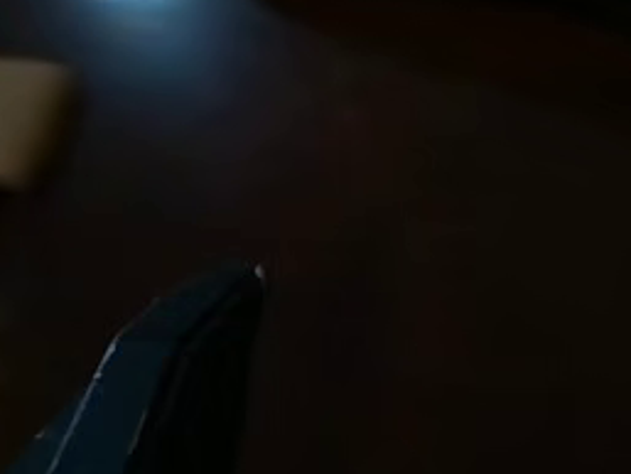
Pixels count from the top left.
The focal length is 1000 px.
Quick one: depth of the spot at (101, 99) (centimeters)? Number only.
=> 27.1
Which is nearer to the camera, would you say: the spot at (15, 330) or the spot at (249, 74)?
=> spot at (15, 330)
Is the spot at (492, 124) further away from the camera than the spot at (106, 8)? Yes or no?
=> No.
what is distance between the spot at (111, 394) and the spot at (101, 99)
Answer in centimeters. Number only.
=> 19.5
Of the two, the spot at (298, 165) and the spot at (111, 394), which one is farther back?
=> spot at (298, 165)
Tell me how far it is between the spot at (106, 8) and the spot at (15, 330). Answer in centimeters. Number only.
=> 11.3
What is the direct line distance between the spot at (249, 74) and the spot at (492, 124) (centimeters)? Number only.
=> 6.8
